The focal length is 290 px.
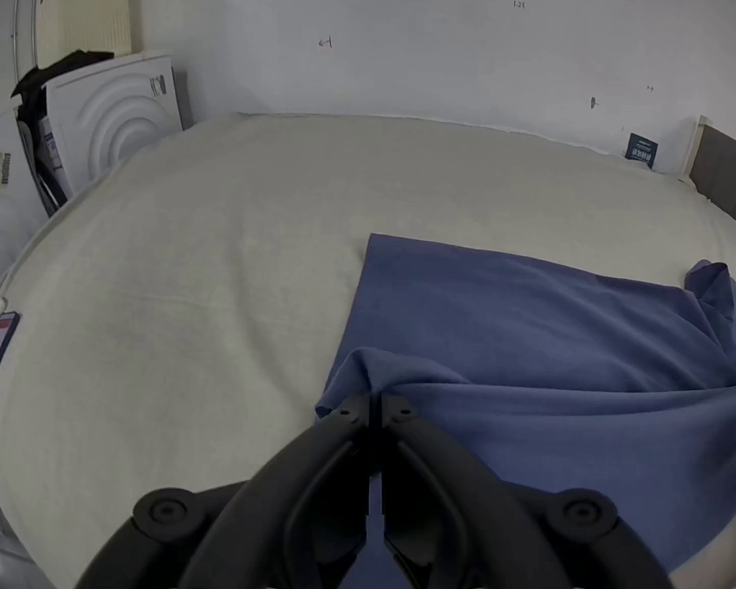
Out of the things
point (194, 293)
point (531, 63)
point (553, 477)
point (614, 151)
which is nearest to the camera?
point (553, 477)

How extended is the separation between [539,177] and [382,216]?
347 millimetres

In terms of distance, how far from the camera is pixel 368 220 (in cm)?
31.7

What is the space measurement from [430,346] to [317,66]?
3.409ft

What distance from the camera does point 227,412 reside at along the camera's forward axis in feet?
0.542

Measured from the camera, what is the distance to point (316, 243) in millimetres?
287

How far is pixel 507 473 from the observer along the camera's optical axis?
131 mm

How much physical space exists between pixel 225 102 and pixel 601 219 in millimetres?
1286

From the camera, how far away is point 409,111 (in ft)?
2.831

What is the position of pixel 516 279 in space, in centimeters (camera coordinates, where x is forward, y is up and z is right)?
(24.4, 1.2, 13.7)

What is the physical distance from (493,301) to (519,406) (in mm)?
96

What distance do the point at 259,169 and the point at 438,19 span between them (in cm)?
79.8

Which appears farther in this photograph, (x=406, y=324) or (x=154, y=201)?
(x=154, y=201)

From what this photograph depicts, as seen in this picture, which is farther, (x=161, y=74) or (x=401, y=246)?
(x=161, y=74)

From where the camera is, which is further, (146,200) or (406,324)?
(146,200)

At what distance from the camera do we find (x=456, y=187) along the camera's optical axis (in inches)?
15.11

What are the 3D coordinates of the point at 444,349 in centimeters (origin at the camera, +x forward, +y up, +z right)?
(19.7, -3.9, 5.3)

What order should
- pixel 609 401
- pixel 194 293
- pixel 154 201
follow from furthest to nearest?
pixel 154 201
pixel 194 293
pixel 609 401

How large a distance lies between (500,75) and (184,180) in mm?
979

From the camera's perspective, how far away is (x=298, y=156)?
0.476 meters

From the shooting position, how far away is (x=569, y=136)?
791 millimetres

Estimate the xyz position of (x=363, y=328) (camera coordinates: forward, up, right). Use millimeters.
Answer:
(212, -25, -3)

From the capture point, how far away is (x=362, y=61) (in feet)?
2.501
